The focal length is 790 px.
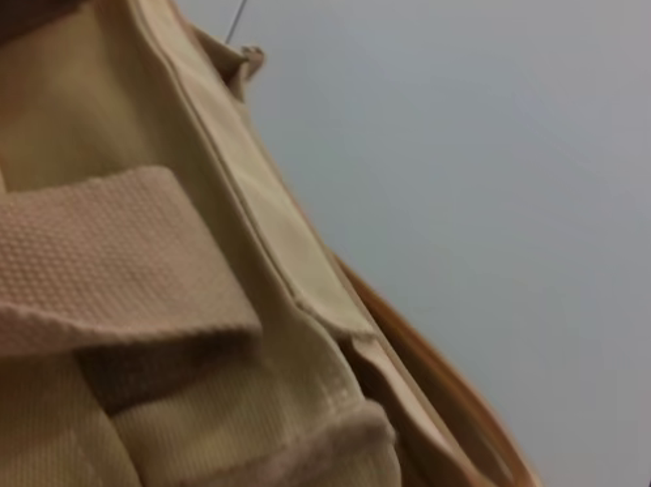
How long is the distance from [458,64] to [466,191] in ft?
0.325

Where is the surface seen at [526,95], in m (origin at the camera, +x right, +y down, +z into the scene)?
(0.141, -0.104, 0.558)

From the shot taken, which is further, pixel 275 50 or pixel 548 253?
pixel 275 50

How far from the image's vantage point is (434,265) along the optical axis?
545 millimetres

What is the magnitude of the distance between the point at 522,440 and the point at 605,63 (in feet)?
0.863

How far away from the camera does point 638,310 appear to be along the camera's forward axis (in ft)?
1.623

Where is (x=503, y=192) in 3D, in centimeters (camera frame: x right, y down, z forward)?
(12.3, -3.5, 54.4)

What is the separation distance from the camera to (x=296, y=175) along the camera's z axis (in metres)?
0.602

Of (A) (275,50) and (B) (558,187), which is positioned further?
(A) (275,50)

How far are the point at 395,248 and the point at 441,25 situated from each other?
17.5cm

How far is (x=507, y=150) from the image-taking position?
0.551m

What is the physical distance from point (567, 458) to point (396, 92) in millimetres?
287

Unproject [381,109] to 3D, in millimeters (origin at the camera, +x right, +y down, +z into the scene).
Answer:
(42, -101, 594)

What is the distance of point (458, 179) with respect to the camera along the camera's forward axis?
55.7 cm

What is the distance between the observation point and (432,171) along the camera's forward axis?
1.857 ft

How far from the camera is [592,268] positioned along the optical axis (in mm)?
511

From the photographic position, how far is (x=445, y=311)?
534 millimetres

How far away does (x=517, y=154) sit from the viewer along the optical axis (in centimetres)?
54.8

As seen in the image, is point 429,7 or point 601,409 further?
point 429,7

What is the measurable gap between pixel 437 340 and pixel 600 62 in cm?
22.3

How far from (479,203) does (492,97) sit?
80mm
